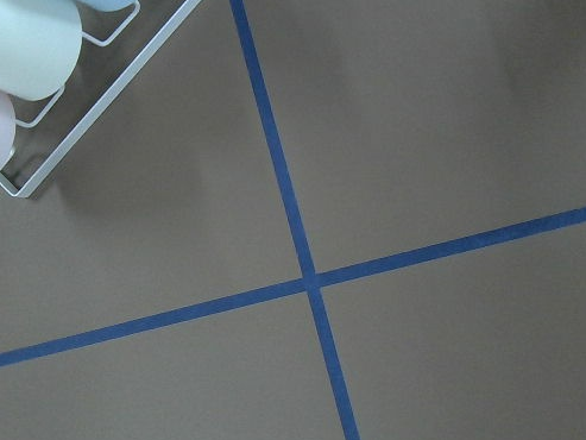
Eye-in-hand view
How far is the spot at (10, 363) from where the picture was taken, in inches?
17.0 inches
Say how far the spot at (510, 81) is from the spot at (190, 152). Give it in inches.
9.2 inches
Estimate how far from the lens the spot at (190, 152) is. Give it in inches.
16.3 inches
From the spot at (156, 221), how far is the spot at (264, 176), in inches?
3.5 inches
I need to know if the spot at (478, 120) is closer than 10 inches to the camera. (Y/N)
N
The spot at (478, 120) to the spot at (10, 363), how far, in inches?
15.6 inches
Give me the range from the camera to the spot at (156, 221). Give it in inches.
16.4 inches
